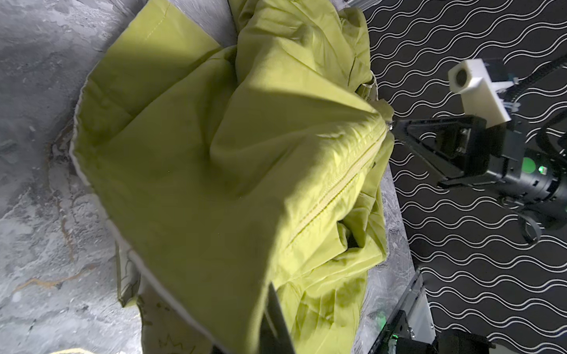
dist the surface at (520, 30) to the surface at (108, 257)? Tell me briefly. Roughly 84.2 cm in a straight line.
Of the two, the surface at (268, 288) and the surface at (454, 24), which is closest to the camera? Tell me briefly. Closer: the surface at (268, 288)
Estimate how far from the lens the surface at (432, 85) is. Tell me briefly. About 70.7 cm from the camera.
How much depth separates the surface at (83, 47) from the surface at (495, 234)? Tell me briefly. 48.0 cm.
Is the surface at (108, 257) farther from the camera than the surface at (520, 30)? Nope.
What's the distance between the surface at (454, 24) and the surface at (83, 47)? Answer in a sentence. It's about 79.8 cm.
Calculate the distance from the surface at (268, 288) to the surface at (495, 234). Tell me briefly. roughly 75.7 cm
